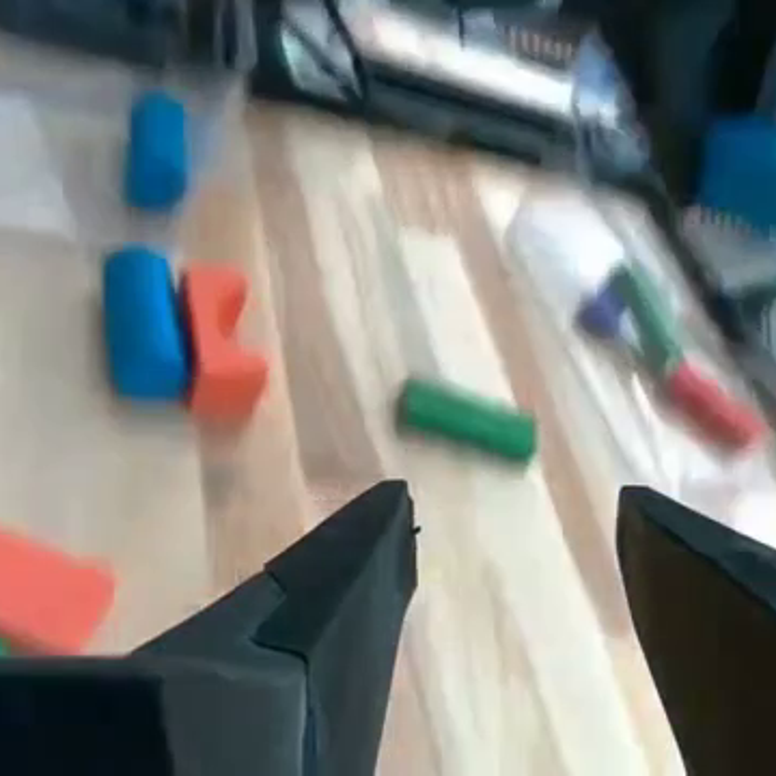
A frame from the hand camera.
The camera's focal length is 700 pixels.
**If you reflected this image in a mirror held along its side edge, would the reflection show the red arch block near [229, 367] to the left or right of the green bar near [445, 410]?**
right

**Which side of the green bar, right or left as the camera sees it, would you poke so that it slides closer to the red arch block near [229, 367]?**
right

